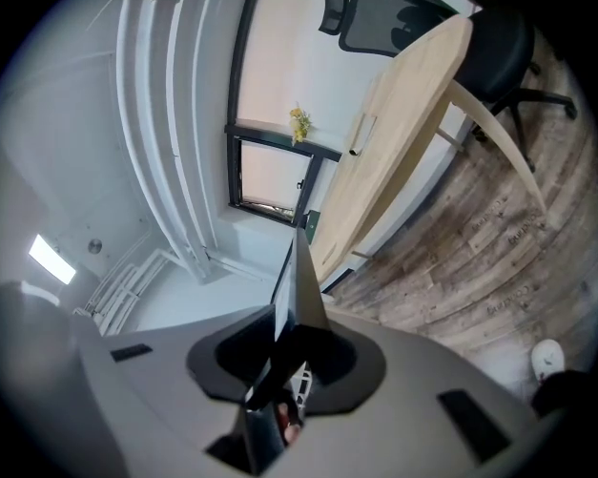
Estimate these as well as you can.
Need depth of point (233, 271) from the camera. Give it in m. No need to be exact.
Its depth is about 2.02 m.

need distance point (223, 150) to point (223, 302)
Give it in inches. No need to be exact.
About 80 in, straight-line.

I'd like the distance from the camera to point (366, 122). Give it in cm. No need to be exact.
About 39 cm.

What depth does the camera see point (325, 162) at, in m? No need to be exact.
Around 1.20 m.

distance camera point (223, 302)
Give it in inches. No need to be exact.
Its depth is about 75 in.

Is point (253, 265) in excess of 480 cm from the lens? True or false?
False.

